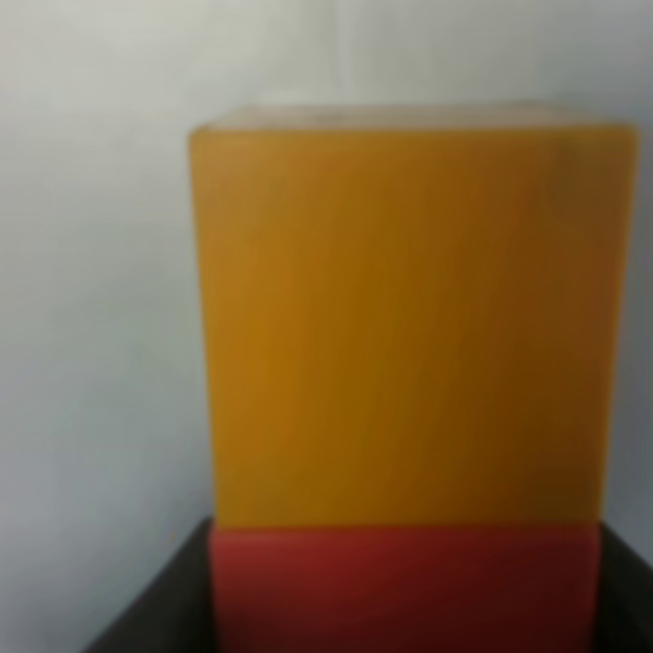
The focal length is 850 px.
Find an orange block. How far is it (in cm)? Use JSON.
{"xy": [411, 324], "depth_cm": 8.9}
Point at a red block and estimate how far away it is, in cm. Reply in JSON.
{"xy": [404, 598], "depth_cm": 9.9}
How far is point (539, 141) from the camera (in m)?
0.08
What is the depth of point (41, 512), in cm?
13.6
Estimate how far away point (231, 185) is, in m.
0.08
